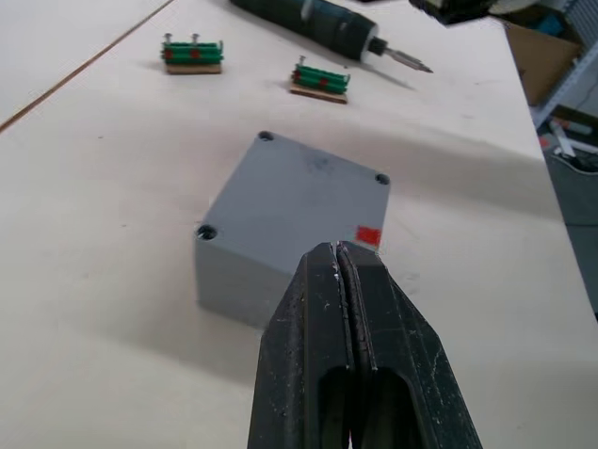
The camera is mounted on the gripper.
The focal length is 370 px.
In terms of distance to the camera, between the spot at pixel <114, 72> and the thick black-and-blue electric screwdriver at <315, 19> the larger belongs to the thick black-and-blue electric screwdriver at <315, 19>.
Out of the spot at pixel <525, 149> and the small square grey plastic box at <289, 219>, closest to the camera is the small square grey plastic box at <289, 219>.
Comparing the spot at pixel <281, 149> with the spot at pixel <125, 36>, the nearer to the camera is the spot at pixel <281, 149>.
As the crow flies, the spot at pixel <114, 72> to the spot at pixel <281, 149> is 17.6 cm.
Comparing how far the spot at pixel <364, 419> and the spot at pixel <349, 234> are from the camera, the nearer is the spot at pixel <364, 419>.
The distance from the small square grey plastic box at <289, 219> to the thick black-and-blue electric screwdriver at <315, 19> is 27.8 cm.
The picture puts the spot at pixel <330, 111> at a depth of 30.3 cm.
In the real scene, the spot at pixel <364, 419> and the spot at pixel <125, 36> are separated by 34.6 cm, point to point.
